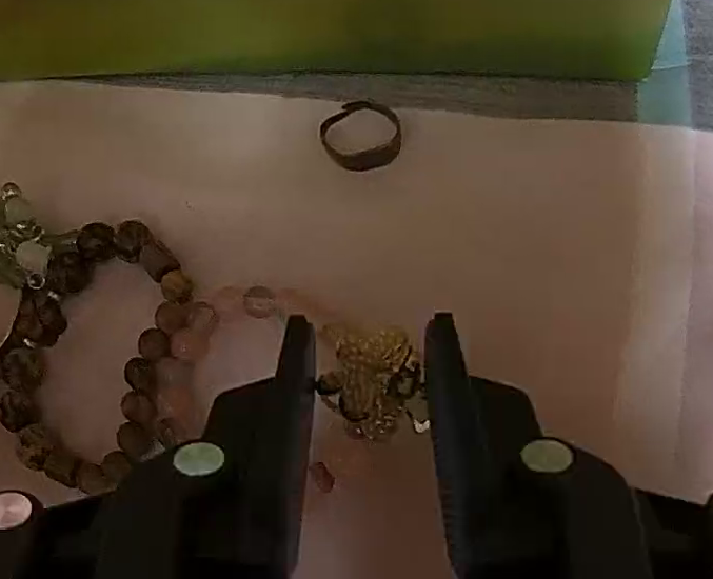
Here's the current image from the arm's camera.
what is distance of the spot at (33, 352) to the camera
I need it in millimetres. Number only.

164

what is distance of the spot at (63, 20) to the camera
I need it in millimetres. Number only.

162

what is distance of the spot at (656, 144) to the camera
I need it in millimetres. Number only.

151

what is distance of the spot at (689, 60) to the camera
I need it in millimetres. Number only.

155

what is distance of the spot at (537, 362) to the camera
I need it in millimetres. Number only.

141

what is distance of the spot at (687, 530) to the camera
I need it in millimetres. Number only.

74

